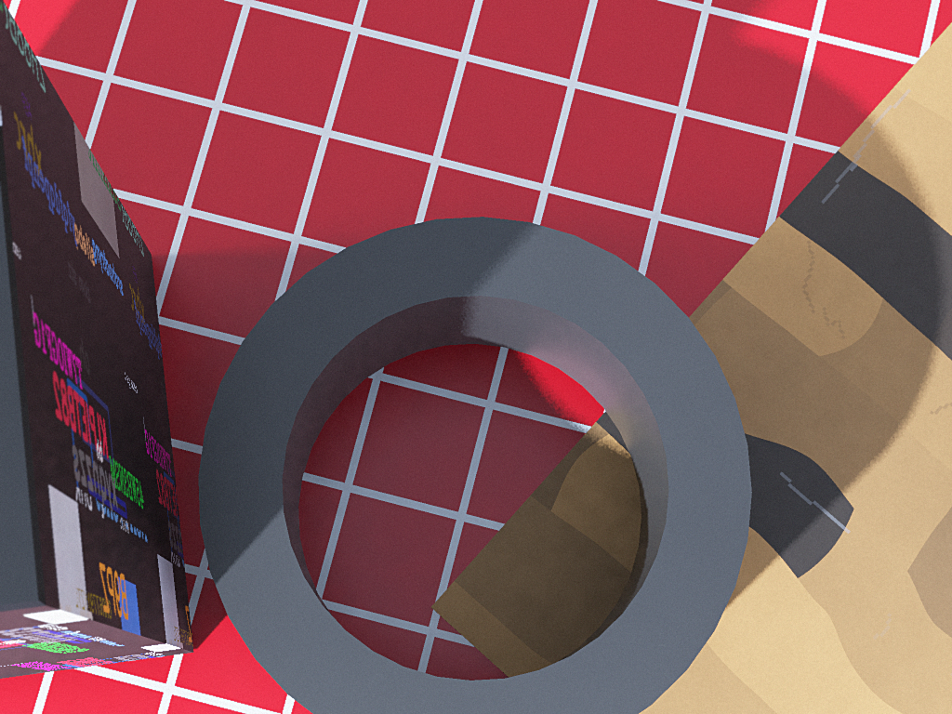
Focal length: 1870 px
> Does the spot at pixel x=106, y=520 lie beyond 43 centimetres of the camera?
no
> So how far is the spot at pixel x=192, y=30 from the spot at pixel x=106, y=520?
16.3 centimetres
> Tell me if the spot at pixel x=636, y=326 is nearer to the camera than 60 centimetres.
yes
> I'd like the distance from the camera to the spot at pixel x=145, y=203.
42.7 centimetres
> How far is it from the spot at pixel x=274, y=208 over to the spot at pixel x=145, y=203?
2.9 centimetres
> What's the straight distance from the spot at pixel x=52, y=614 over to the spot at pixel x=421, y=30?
21.1 centimetres
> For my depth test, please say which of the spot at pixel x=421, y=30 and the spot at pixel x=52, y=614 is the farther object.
the spot at pixel x=421, y=30
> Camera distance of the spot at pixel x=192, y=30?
43.5 centimetres
